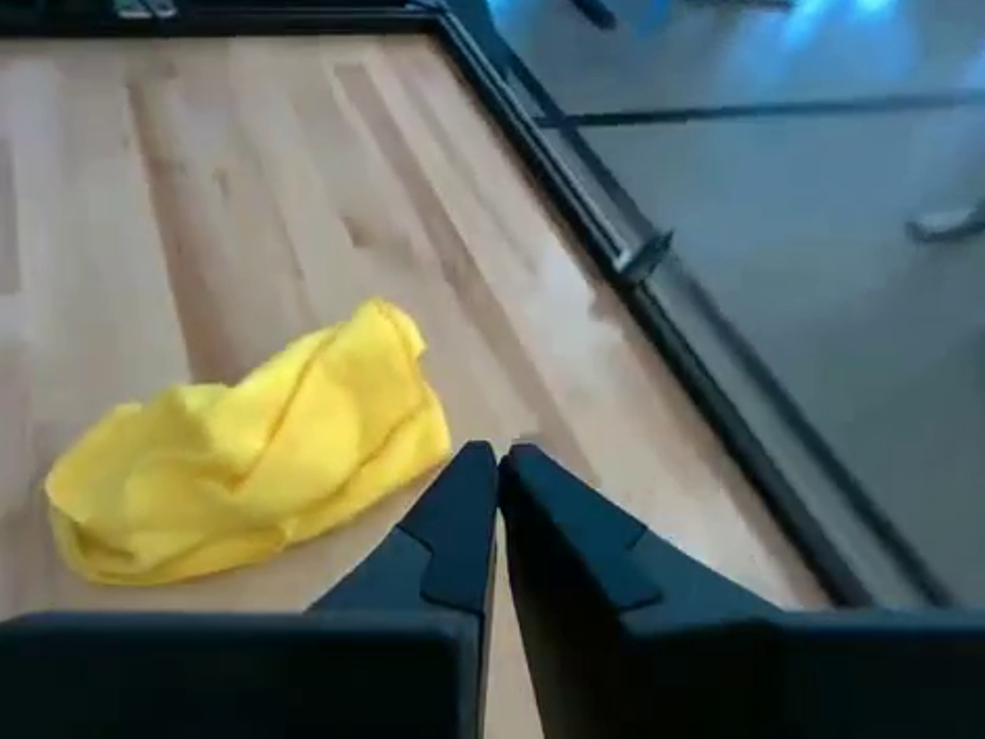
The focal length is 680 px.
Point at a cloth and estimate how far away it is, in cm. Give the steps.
Location: (255, 466)
Edges: (57, 538), (429, 383)
Apparent size = √((429 − 57)² + (538 − 383)²) = 403 px
True size ≈ 22.4 cm
Distance = focal length × true size ÷ apparent size = 680 × 22.4 ÷ 403 = 37.8 cm
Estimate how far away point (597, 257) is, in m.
0.58
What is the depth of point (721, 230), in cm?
206.5
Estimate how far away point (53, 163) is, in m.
0.54
